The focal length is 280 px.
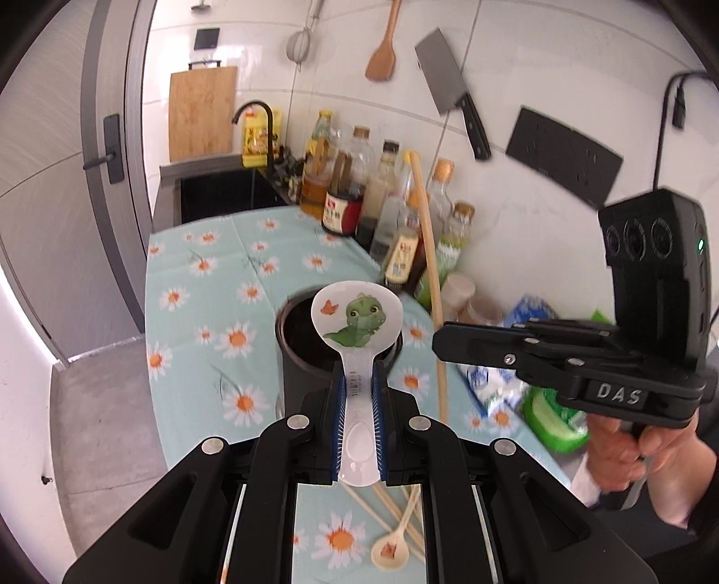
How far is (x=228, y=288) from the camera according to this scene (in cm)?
45.8

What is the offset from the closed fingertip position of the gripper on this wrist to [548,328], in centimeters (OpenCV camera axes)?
(11.0, -1.8, 0.6)

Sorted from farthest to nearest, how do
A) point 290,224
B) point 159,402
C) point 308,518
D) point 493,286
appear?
point 290,224 → point 493,286 → point 159,402 → point 308,518

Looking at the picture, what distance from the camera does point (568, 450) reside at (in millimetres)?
317

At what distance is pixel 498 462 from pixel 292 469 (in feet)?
0.188

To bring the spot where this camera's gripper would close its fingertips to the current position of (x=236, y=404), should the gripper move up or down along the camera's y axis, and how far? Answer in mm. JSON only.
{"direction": "down", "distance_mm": 99}

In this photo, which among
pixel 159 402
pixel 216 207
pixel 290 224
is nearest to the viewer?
pixel 159 402

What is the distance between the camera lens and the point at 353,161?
0.546 m

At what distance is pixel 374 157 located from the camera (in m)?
0.554

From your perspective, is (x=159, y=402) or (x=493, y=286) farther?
(x=493, y=286)

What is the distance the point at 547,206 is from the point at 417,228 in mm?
223

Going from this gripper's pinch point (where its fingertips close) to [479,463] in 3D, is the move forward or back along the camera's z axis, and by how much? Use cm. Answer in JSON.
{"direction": "back", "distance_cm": 6.4}

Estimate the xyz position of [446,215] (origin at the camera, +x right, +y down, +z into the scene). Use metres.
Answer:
(0.141, -0.142, 0.432)

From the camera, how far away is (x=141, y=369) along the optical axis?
3.628ft

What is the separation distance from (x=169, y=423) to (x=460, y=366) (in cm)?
43.2

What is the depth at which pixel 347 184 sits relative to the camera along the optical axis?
0.580 meters

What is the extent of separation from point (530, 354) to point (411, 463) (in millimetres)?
77

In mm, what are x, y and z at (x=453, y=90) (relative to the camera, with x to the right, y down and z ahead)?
(161, -366, 361)

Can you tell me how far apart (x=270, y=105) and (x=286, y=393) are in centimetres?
110.6

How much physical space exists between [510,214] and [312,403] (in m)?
0.422

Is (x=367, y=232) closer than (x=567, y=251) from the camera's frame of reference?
No

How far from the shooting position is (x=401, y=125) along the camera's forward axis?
50.4 cm

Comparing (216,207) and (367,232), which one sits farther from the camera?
(216,207)

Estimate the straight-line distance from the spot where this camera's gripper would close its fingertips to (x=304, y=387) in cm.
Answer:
9.6

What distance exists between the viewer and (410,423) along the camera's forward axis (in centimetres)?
8.0

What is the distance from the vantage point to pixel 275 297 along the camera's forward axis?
46.7 cm

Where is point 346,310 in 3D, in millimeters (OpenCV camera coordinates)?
(-7, 5, 127)
